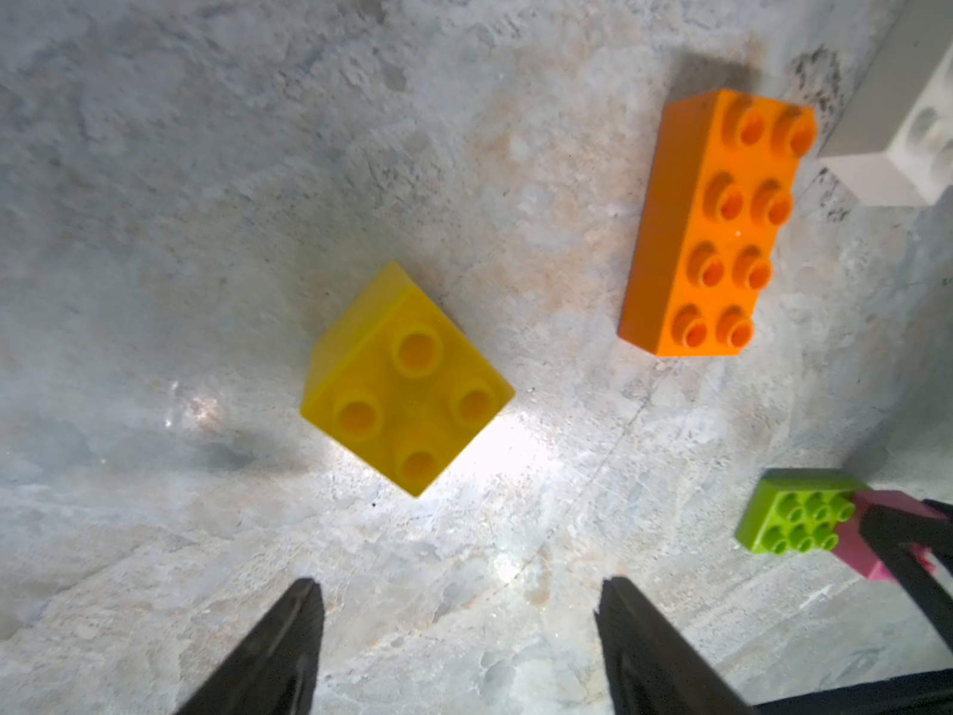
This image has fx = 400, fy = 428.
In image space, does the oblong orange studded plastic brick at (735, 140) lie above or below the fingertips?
above

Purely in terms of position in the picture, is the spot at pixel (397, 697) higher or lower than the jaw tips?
lower

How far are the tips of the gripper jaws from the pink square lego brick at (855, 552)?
~0.208 m

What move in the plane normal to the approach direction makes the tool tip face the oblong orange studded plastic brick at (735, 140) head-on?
right by 0.066 m / up by 0.090 m

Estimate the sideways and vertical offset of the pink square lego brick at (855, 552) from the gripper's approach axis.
right by 0.184 m / down by 0.069 m

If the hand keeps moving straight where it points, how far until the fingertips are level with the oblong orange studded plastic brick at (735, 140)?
~0.047 m

